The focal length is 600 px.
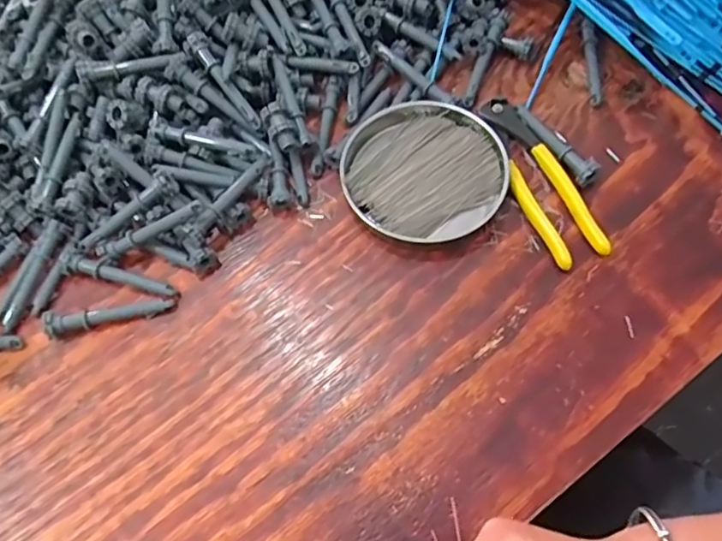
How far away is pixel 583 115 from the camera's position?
1.724ft

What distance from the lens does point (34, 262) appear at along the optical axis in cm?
47.5

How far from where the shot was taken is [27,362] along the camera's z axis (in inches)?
18.12

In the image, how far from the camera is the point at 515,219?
0.488 m

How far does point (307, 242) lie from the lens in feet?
1.616

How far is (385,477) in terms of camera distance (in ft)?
1.340

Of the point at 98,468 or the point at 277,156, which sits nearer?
the point at 98,468

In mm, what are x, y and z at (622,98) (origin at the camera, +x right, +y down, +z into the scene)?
(234, -154, 538)

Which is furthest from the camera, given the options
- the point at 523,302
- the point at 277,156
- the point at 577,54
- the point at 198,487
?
the point at 577,54

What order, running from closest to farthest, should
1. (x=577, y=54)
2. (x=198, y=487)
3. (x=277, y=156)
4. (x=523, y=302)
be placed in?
1. (x=198, y=487)
2. (x=523, y=302)
3. (x=277, y=156)
4. (x=577, y=54)

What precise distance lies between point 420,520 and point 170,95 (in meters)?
0.389

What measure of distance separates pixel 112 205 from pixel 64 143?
68 millimetres

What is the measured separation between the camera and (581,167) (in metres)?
0.489

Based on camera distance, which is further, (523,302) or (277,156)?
(277,156)

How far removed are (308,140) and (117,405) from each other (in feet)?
0.835

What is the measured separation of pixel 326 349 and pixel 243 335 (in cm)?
6.4

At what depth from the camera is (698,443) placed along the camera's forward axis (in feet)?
3.374

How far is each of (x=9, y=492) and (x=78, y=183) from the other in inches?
9.28

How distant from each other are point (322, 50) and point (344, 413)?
32.1 centimetres

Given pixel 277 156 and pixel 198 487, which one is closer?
pixel 198 487

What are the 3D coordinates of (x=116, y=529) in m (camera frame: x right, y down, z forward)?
(-0.164, 0.174, 0.404)

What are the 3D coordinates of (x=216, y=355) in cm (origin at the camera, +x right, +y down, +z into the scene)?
(-10.9, 6.4, 45.3)

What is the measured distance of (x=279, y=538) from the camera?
0.395 m
